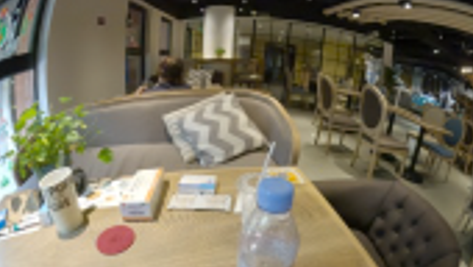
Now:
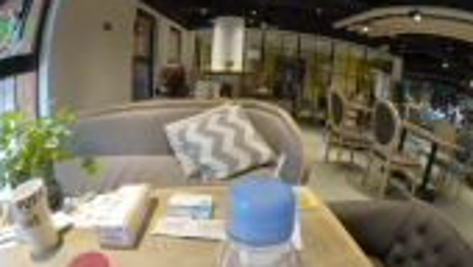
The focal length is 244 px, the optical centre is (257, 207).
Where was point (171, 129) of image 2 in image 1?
[169, 118]
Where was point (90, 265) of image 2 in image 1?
[117, 236]
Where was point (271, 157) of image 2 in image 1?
[263, 141]
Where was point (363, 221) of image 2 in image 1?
[346, 197]
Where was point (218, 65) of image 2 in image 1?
[209, 53]
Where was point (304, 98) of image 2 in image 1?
[295, 83]
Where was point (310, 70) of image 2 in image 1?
[300, 56]
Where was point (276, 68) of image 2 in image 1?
[267, 54]
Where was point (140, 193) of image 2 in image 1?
[156, 176]
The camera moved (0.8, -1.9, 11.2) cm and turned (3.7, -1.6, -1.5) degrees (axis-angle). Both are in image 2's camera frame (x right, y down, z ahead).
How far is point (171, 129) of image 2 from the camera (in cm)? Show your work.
Match in image 1: (169, 118)
Lens distortion: too large to triangulate
Depth by eye ~ 129.8 cm
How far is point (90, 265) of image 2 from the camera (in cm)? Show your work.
Match in image 1: (117, 236)
Lens distortion: too large to triangulate
Depth by eye ~ 33.7 cm
